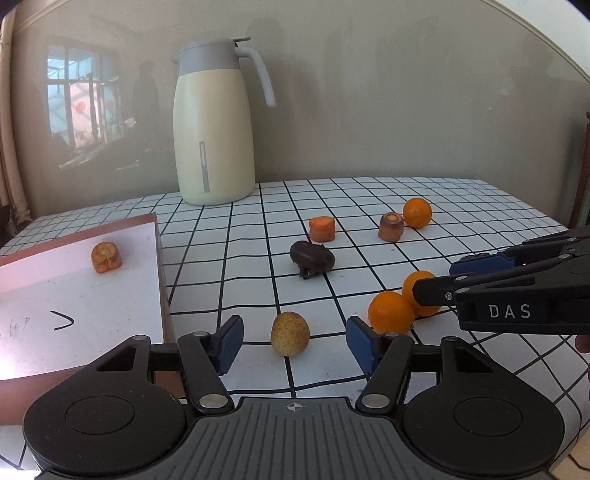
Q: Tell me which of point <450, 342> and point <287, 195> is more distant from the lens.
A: point <287, 195>
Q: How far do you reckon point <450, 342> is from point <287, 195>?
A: around 0.395 meters
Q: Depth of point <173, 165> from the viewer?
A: around 0.503 meters
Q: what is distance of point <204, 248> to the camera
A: around 0.301 meters
